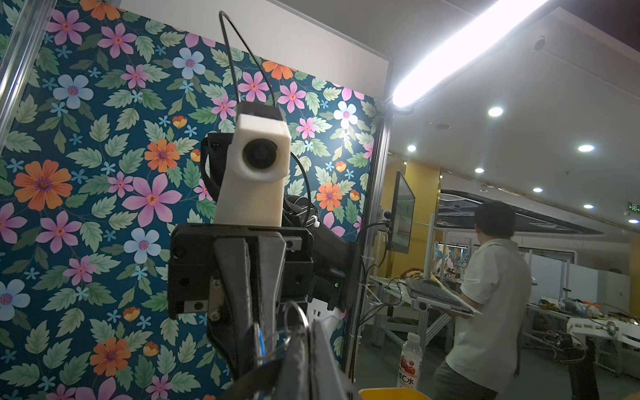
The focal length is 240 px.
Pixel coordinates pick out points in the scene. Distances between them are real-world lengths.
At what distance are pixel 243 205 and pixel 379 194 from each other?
0.690 metres

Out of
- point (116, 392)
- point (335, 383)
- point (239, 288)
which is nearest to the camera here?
point (335, 383)

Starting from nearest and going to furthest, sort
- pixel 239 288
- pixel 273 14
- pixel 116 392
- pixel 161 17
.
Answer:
pixel 239 288
pixel 116 392
pixel 161 17
pixel 273 14

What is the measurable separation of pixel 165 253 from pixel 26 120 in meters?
0.468

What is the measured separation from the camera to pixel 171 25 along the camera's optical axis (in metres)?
0.754

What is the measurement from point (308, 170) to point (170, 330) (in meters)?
0.575

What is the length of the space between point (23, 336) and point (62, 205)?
30.2cm

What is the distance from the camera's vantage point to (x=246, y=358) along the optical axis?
0.112 m

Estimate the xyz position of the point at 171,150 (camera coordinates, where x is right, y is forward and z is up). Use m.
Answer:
(-0.425, 0.681, 0.131)

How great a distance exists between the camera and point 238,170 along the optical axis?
15.6 centimetres

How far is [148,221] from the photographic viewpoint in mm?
653

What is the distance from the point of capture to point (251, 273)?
15.5 cm

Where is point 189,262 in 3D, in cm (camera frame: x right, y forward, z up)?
(-9.3, 17.0, -4.2)

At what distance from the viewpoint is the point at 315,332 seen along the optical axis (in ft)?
0.279

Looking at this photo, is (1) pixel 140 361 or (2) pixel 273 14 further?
(2) pixel 273 14

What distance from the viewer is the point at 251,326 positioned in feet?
0.398

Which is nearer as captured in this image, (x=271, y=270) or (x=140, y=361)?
(x=271, y=270)

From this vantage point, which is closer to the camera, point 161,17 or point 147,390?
point 147,390

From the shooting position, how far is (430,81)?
64.5 cm

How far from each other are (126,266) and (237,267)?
0.680 m

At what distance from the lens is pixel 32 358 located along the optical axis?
0.560 m

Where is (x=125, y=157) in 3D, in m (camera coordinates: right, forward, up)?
(-0.534, 0.647, 0.110)

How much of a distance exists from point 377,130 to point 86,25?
2.960ft
